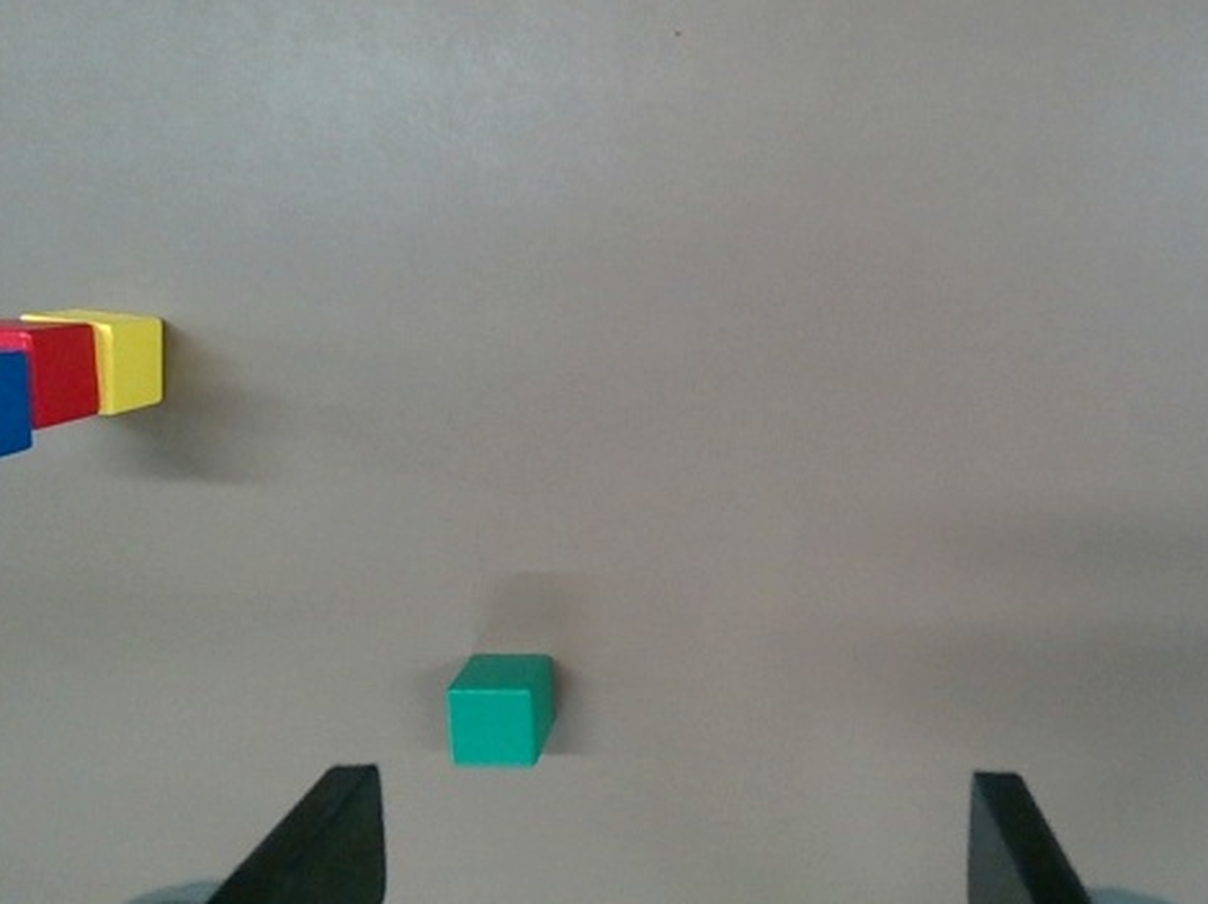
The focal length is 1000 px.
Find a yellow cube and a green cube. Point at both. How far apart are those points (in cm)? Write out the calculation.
Yellow cube: pixel (124, 338), depth ~ 54.3 cm
Green cube: pixel (503, 688), depth ~ 56.8 cm
Offset in the image plane ~ 28.4 cm
Depth offset = 56.8 - 54.3 = 2.5 cm
Distance = sqrt(offset in the image plane**2 + depth offset**2) = sqrt(28.4**2 + 2.5**2) = 28.5 cm
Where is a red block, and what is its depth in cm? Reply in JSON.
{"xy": [57, 346], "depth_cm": 49.8}
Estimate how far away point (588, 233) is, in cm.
56.5
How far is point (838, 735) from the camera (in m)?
0.622
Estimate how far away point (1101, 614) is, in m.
0.606
